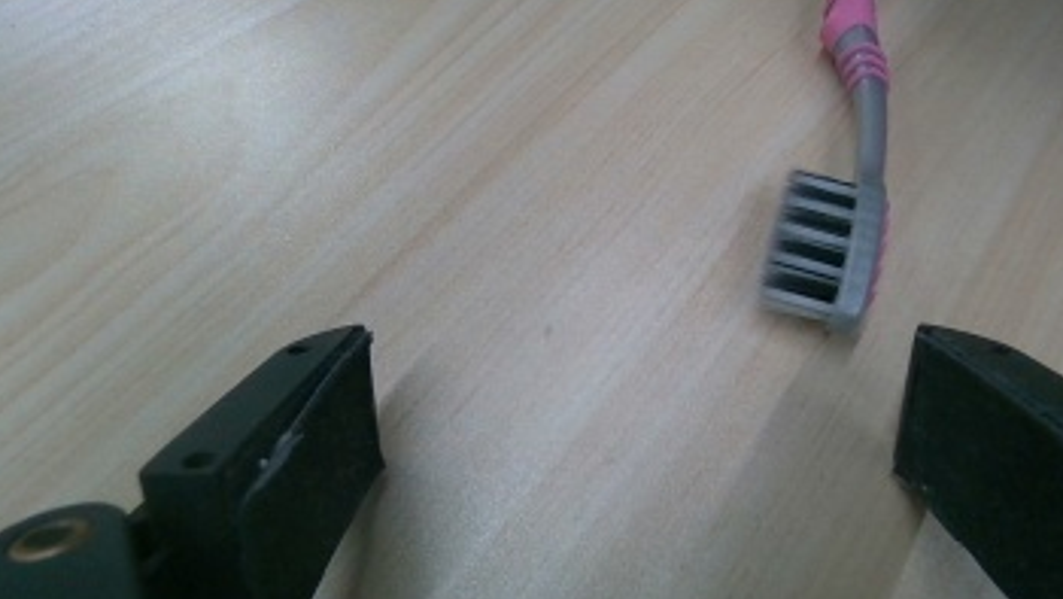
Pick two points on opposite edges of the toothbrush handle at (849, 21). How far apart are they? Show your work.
Physical span ≈ 1.1 cm
Edges: (826, 25), (877, 18)
Span in the image = sqrt((877 - 826)^2 + (25 - 18)^2) = 51 px
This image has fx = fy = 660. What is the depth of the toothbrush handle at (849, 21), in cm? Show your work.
Distance = focal length * physical span / span in the image = 660 * 1.1 / 51 = 14.2 cm
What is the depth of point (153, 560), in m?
0.060
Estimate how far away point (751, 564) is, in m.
0.101
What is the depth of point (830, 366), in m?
0.116
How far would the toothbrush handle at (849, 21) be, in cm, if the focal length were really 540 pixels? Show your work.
Distance = focal length * physical span / span in the image = 540 * 1.1 / 51 = 11.6 cm
